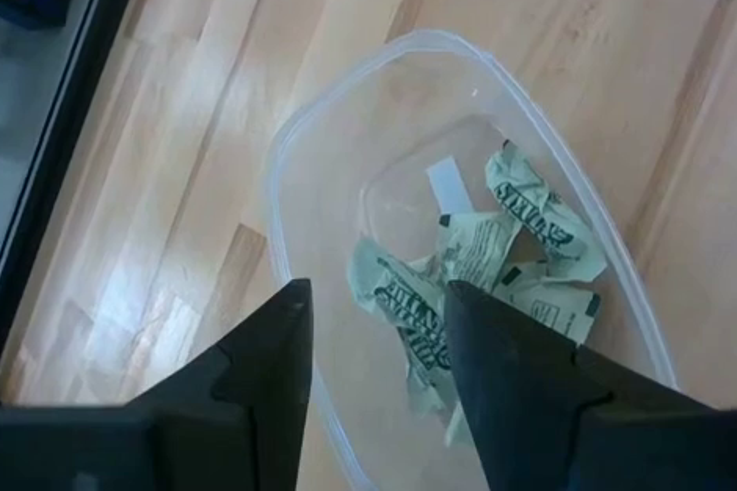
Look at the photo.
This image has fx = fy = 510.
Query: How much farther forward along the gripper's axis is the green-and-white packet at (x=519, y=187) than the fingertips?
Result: 6.0cm or so.
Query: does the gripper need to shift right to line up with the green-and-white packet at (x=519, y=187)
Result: yes
